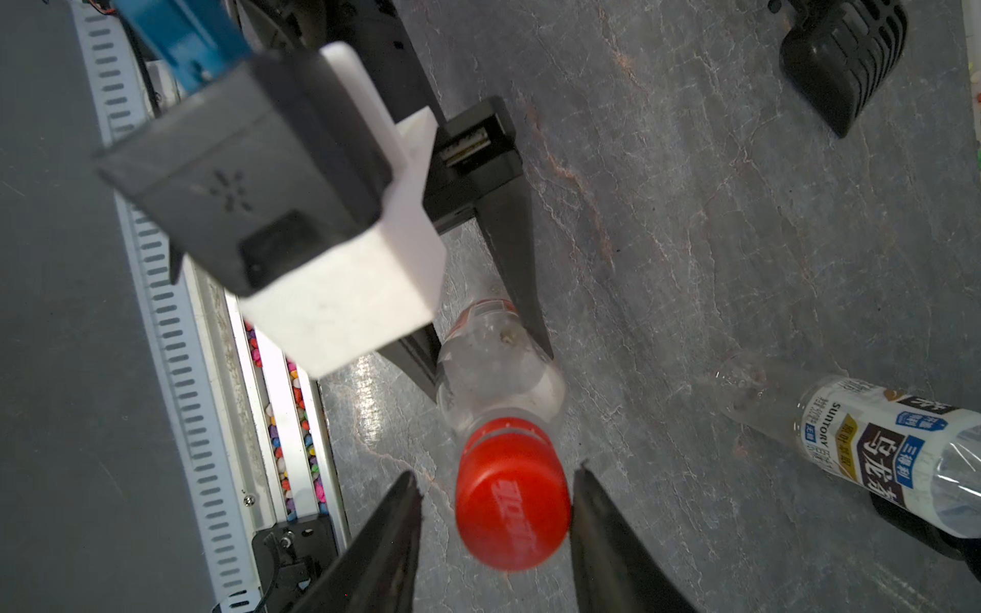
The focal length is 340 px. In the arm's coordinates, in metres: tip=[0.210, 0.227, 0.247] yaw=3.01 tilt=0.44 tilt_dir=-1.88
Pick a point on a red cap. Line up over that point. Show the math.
Red cap: pixel (513, 493)
Going straight down, the gripper lands at: (495, 494)
Gap right in the picture ≈ 0.003 m
Gap up in the picture ≈ 0.006 m
Picture right, in the arm's axes = (cos(yaw), sin(yaw)) = (cos(3.01), sin(3.01)) = (-0.991, 0.131)
Picture up, in the arm's axes = (-sin(yaw), cos(yaw)) = (-0.131, -0.991)
Move = gap right · picture right + gap up · picture up = 0.003 · (-0.991, 0.131) + 0.006 · (-0.131, -0.991) = (-0.004, -0.006) m
New position = tip + move = (0.210, 0.227) + (-0.004, -0.006) = (0.206, 0.221) m
Distance to move = √((-0.004)² + (-0.006)²) = 0.007 m
Lined up already (within 0.02 m)? 0.007 < 0.02, so yes
